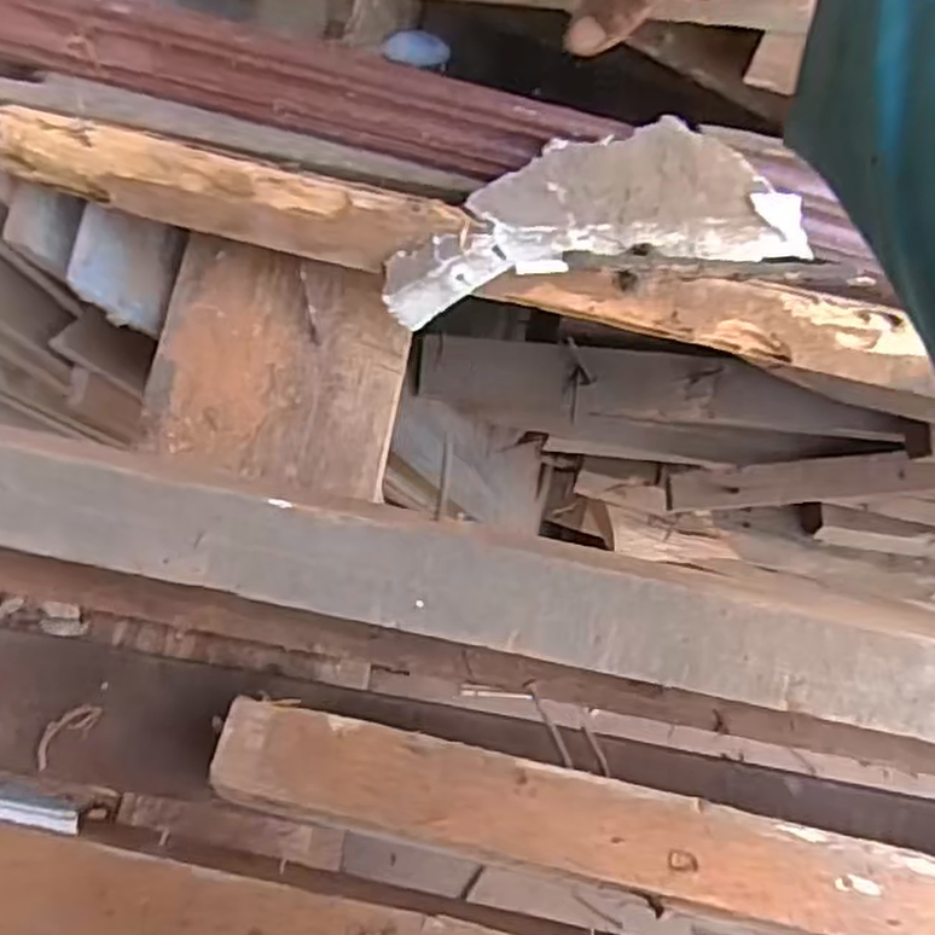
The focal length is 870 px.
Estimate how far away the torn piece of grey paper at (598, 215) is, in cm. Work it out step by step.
Edges: (385, 273), (802, 198)
True size: about 20.1 cm
Size in pixels = sqrt((802 - 385)^2 + (273 - 198)^2) = 424 px
Depth = focal length * true size / size in pixels = 870 * 20.1 / 424 = 41.2 cm
